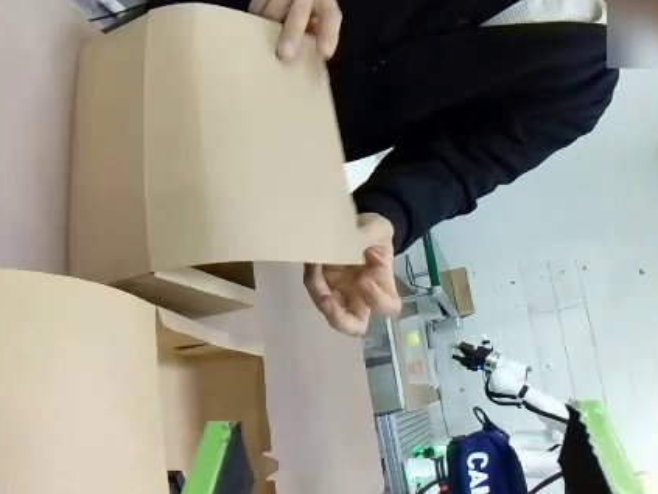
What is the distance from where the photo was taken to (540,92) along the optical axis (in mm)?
698

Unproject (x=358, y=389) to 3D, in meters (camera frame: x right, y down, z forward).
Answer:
(0.058, 0.290, 1.125)

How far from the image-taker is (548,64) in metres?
0.664

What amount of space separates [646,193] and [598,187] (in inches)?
13.27

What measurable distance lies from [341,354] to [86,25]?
76.6 centimetres

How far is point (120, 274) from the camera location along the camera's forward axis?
15.84 inches

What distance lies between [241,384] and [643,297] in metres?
3.240

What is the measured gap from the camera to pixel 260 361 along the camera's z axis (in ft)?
1.790

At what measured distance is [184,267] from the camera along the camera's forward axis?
432 millimetres

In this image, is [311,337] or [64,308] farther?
[311,337]

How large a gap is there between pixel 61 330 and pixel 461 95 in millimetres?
574

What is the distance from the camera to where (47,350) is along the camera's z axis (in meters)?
0.284

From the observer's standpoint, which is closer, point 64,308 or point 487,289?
point 64,308

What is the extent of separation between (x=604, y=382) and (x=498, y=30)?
9.612ft

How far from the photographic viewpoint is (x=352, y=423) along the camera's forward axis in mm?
1047

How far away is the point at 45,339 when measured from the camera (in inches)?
11.23

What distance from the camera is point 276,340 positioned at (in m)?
0.804

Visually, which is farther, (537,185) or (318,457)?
(537,185)

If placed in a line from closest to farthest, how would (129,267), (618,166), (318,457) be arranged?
(129,267), (318,457), (618,166)

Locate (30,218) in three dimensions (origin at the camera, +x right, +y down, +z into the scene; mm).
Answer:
(-230, -25, 393)

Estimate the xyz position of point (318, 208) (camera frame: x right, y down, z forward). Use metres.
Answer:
(-0.010, -0.034, 0.499)

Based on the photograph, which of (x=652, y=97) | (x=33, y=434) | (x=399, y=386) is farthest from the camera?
(x=652, y=97)

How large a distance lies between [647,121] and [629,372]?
155.2 cm
